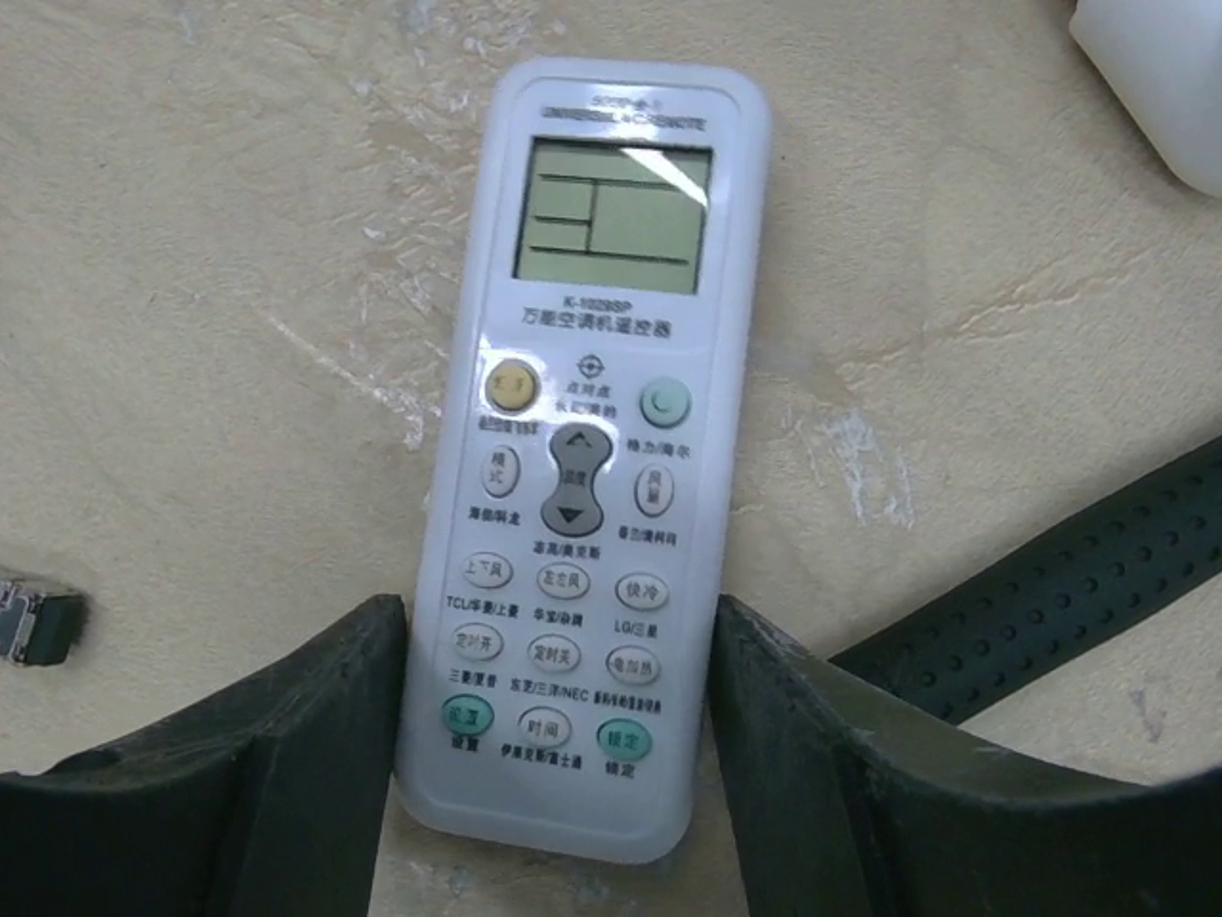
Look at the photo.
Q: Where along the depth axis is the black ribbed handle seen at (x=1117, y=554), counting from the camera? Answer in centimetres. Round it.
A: 14 centimetres
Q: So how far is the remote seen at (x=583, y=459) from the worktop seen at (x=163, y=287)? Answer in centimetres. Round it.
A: 9 centimetres
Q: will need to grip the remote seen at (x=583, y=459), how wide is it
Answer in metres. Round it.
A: 0.04 metres
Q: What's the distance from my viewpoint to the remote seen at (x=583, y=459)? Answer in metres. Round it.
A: 0.13 metres
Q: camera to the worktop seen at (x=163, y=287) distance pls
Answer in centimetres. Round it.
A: 16 centimetres
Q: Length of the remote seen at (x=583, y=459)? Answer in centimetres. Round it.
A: 12 centimetres
